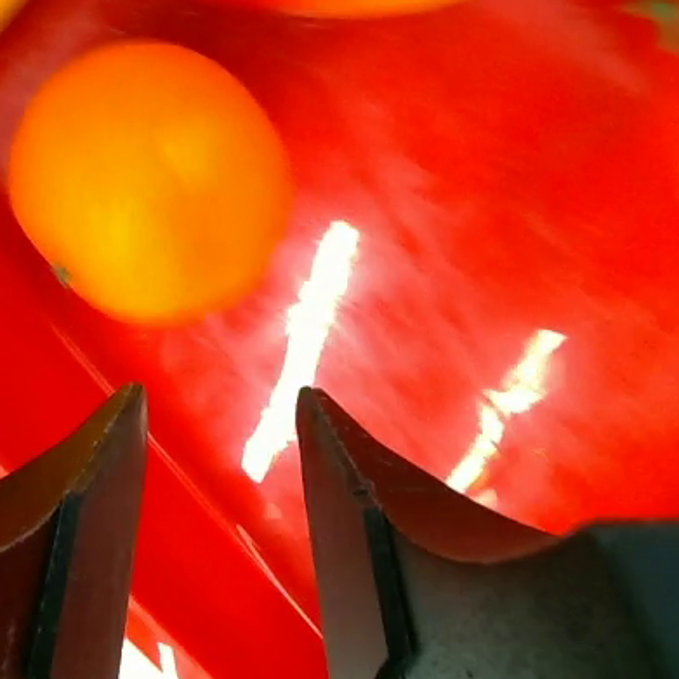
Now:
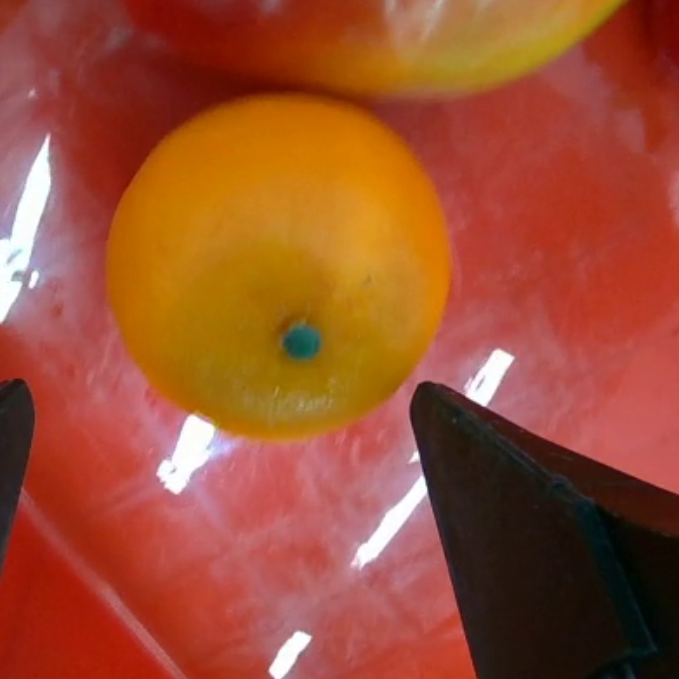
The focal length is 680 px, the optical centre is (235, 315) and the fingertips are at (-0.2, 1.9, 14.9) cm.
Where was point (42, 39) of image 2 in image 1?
[107, 6]
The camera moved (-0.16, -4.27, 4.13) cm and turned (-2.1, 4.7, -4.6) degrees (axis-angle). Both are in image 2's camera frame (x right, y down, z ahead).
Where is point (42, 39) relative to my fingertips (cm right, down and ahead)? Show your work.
Match in image 1: (107, 6)
Lens distortion: small
Corrected for the turn = (107, 6) rotated by (2.1, -4.7, 4.6) degrees = (73, -42)
Parallax in y = -42 - 39 = -81 px
Pixels from centre = -42 - 315 = -357 px
Depth = (focal length · move down - pixels from centre · move ahead) / parallax = (680 · (-4.27) - (-357) · 4.13) / (-81) = (-2903.6 - (-1474.41)) / (-81) = -1429.19 / (-81) = 17.6 cm
Right of the camera = (x - centre x) · depth / focal length = (42 - 235) · 17.6 / 680 = -5.0 cm
Down from the camera = (y - centre y) · depth / focal length = (39 - 315) · 17.6 / 680 = -7.1 cm
Offset = (right, down, depth) - fingertips = (-5.0, -7.1, 17.6) - (-0.2, 1.9, 14.9) = (-4.8, -9.0, 2.7) cm
Between the fingers? no
